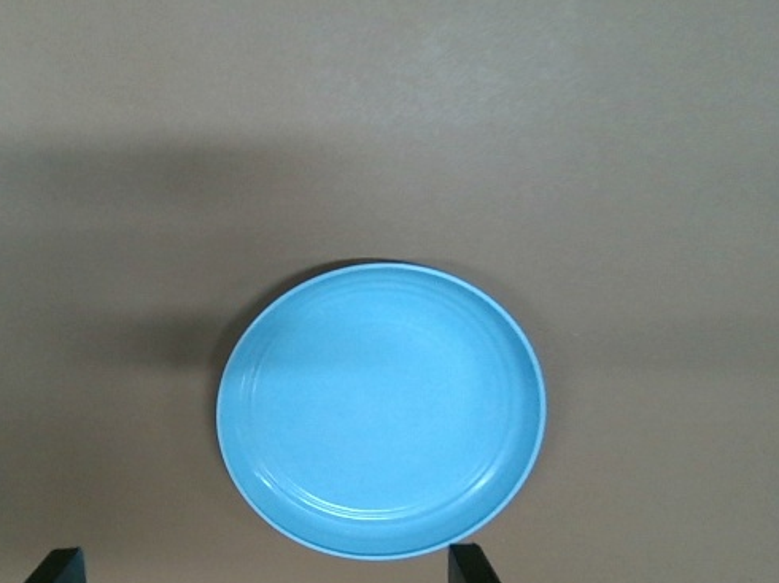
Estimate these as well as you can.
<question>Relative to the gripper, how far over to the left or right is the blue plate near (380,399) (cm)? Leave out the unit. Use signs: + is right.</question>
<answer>5.8</answer>
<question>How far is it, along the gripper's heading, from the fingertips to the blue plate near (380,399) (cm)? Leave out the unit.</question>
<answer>22.0</answer>
